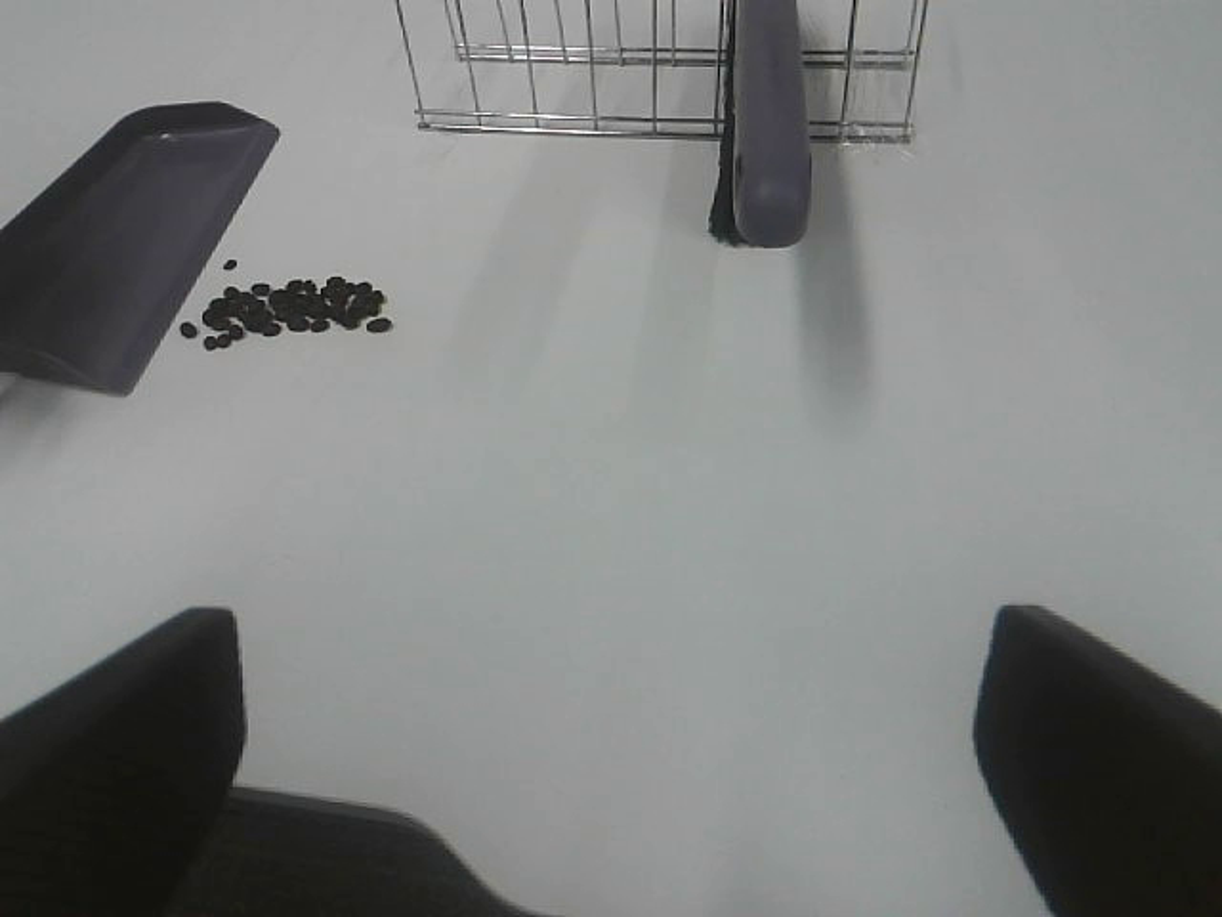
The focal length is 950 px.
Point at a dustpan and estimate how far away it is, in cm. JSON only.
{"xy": [104, 258], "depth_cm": 53.0}
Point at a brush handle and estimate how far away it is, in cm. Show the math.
Location: (770, 100)
Opposite edges: (736, 124), (806, 124)
Apparent size = 806 - 736 = 70 px
Physical size: about 2.5 cm
Depth = focal length * physical size / apparent size = 950 * 2.5 / 70 = 33.9 cm
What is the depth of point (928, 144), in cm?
55.2
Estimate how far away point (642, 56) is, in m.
0.630
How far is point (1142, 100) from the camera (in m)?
0.564
